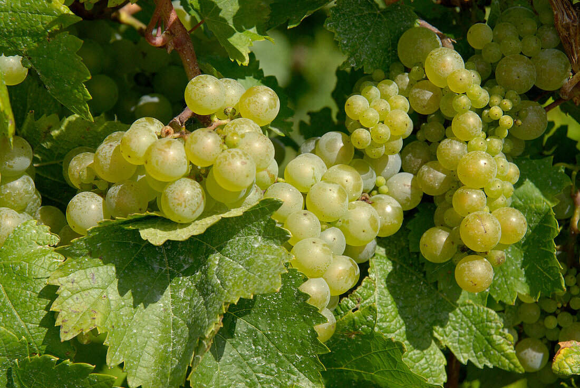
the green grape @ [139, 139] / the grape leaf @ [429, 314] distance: 5 inches
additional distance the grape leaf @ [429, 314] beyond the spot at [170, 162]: 3 inches
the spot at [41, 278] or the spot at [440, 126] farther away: The spot at [440, 126]
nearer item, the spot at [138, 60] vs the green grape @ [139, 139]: The green grape @ [139, 139]
